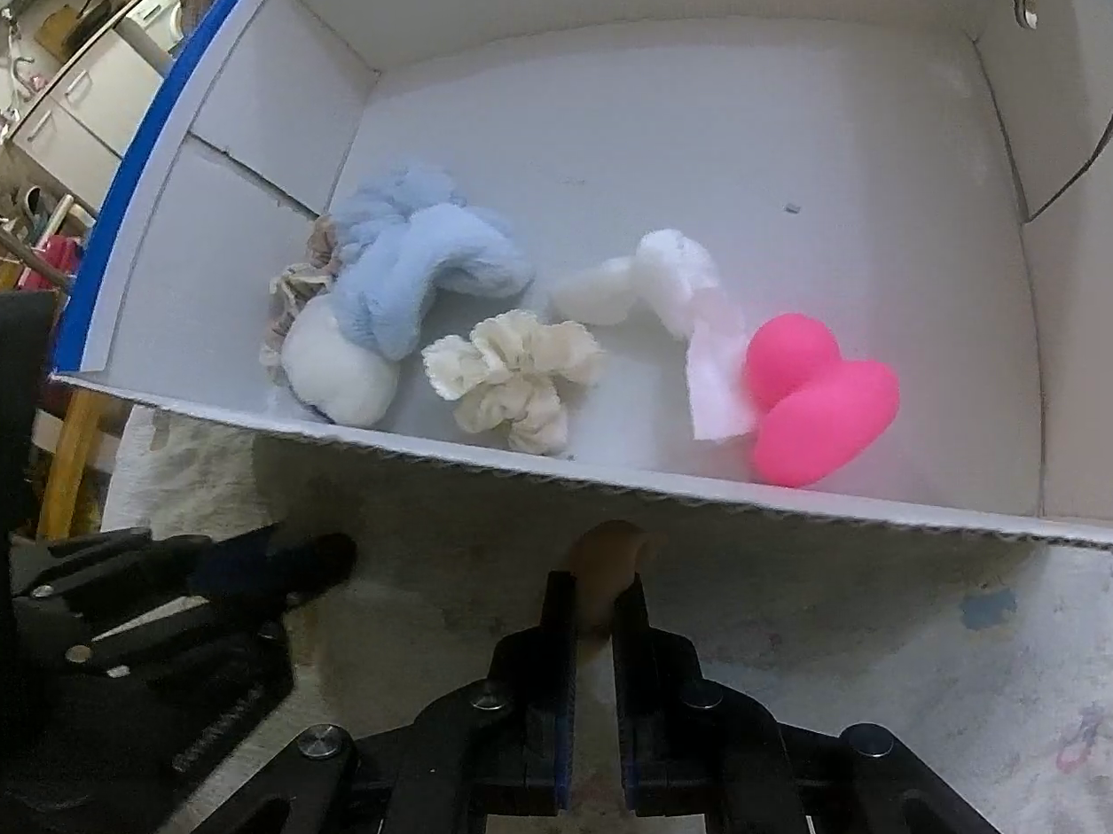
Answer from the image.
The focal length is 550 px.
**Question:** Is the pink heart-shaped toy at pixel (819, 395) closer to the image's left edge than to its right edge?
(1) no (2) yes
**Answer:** 1

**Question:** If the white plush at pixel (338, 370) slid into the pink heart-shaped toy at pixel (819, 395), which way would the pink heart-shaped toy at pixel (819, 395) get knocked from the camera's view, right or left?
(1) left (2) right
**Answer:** 2

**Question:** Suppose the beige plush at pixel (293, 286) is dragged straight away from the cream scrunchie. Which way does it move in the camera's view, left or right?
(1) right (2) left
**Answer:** 2

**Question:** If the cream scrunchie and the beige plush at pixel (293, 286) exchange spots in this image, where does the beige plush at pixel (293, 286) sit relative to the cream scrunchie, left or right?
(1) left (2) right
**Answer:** 2

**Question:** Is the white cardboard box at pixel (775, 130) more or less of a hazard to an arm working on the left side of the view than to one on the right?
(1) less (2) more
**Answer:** 1

